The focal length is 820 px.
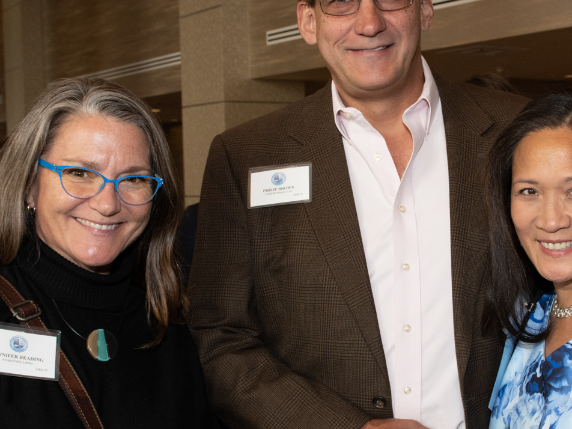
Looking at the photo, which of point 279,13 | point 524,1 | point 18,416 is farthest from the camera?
point 279,13

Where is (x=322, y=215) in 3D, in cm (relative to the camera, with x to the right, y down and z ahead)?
(8, 0, 170)

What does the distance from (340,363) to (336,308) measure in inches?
4.4

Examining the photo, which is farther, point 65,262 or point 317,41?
point 317,41

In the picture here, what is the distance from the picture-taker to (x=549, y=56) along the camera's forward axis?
8.07 meters

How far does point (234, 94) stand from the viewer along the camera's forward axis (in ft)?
31.2

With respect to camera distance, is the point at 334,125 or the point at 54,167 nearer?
the point at 54,167

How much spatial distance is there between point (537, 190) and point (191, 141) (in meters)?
8.87

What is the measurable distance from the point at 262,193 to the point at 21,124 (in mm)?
504

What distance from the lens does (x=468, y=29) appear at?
696cm

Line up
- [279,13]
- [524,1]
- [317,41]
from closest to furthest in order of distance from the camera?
[317,41] → [524,1] → [279,13]

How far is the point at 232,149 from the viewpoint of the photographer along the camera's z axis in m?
1.85

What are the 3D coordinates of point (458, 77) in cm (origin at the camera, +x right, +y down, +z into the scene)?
(216, -172, 1009)

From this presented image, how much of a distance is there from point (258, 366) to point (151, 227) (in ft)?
1.12

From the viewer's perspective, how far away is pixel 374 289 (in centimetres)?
168

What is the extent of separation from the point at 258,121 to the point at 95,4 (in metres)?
11.8

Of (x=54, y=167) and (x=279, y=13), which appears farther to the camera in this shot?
(x=279, y=13)

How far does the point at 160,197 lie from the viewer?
1593 mm

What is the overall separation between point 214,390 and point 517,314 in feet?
2.01

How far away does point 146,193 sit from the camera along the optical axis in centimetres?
150

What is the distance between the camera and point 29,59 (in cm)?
1513

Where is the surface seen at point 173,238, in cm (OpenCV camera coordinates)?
(-21, 5, 162)

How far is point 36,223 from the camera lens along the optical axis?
4.79 ft
